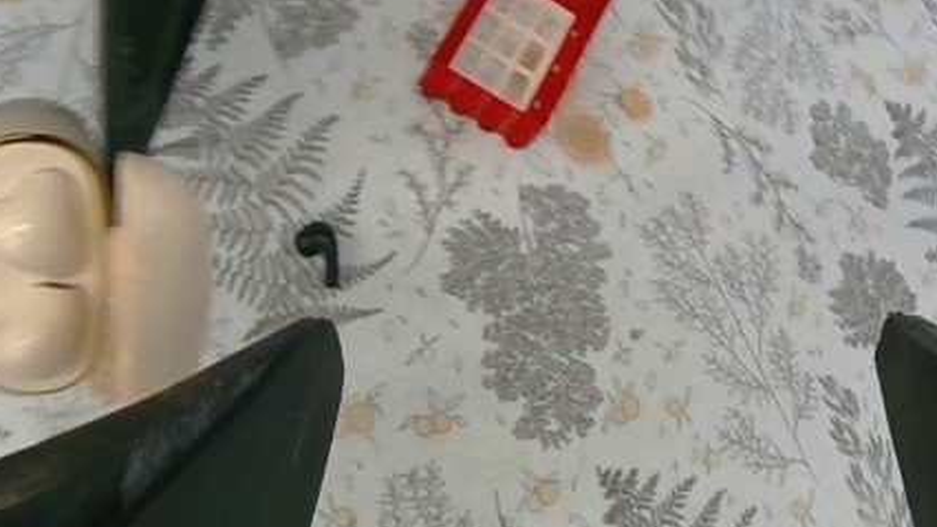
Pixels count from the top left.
What distance separates the black earbud @ (314, 243) from the camera? Around 0.430 m.
How far should you strafe to line up with the beige charging case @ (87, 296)? Just about 0.094 m to the left.
How far in the gripper's pointing direction does the beige charging case lie beyond the fingertips? That'd be 0.017 m.
